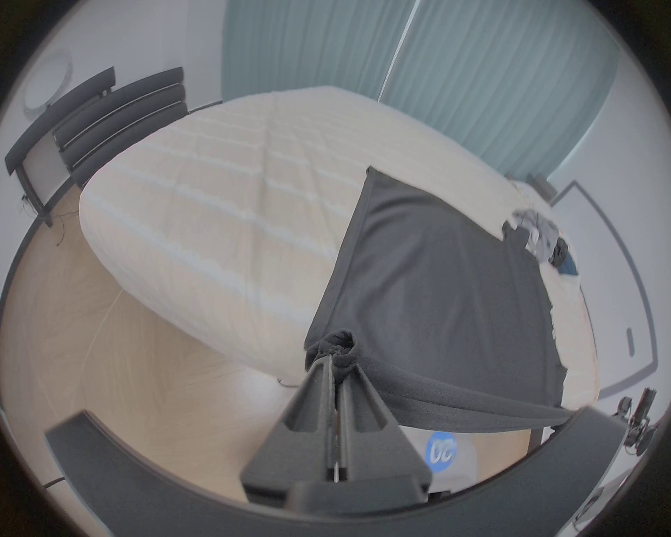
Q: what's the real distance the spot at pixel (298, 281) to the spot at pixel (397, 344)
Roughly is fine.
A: Around 0.12 m, point to point.
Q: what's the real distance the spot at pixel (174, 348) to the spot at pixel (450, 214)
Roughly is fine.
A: Around 0.80 m, point to point.
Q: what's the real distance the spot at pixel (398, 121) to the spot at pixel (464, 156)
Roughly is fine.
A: Around 0.41 m, point to point.
